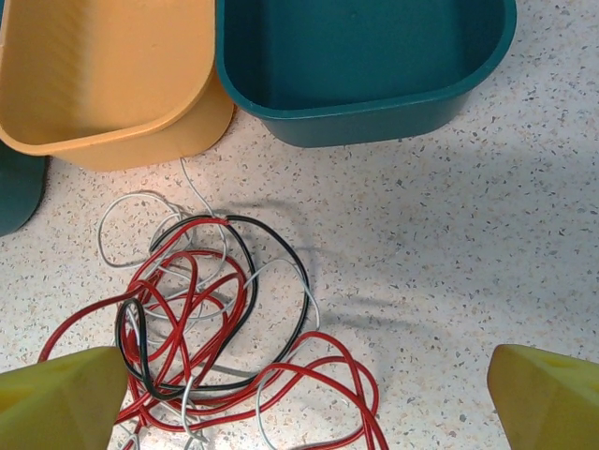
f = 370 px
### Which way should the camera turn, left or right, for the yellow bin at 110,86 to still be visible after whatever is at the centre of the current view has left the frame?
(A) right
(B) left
B

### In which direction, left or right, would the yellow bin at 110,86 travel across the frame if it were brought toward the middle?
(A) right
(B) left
A

